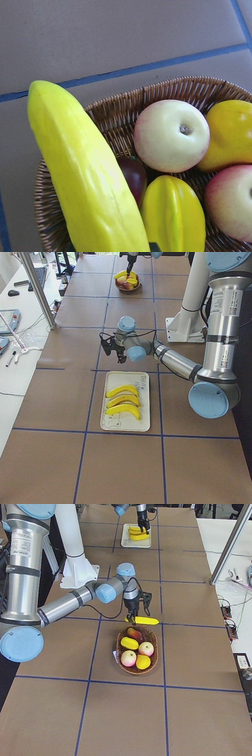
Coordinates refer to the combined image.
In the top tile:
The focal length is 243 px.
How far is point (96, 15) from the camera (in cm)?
35.6
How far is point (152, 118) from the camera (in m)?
0.260
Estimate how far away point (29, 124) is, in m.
0.319
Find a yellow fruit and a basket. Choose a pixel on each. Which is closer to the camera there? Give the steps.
Yellow fruit: pixel (231, 136), depth ≈ 26.3 cm
Basket: pixel (121, 104), depth ≈ 29.3 cm
Depths: 26.3 < 29.3
Closer to the camera: yellow fruit
